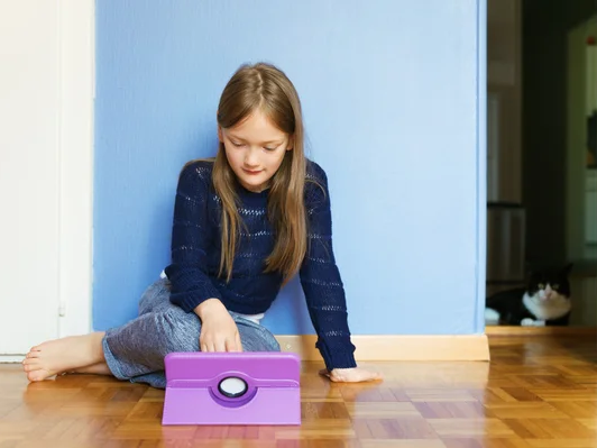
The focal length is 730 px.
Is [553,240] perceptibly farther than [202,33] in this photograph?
Yes

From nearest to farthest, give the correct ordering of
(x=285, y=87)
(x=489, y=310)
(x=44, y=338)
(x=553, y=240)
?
(x=285, y=87)
(x=44, y=338)
(x=489, y=310)
(x=553, y=240)

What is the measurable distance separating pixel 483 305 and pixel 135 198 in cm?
84

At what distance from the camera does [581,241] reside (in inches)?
173

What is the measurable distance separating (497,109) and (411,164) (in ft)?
9.22

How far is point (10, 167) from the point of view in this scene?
1.62 m

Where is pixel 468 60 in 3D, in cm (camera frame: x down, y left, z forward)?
(-38, -40, 169)

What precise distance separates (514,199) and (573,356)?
8.57ft

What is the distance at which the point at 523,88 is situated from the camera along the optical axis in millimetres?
4345

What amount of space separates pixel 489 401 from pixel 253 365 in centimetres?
43

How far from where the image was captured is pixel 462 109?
1691mm

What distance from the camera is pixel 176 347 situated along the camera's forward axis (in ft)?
4.19

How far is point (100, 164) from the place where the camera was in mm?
1656

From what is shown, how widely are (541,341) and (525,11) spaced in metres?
3.00

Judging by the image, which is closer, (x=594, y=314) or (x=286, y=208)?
(x=286, y=208)

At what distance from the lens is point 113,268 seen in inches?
65.3

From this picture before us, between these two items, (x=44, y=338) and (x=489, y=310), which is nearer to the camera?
(x=44, y=338)

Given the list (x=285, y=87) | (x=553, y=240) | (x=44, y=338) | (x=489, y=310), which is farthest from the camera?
(x=553, y=240)

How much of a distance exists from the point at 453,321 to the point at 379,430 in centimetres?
70

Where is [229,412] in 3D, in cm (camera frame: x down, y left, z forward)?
(28, 10, 108)

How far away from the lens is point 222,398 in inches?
43.1

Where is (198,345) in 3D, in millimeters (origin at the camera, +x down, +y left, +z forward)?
(211, 175, 1272)

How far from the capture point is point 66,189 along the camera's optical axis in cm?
164
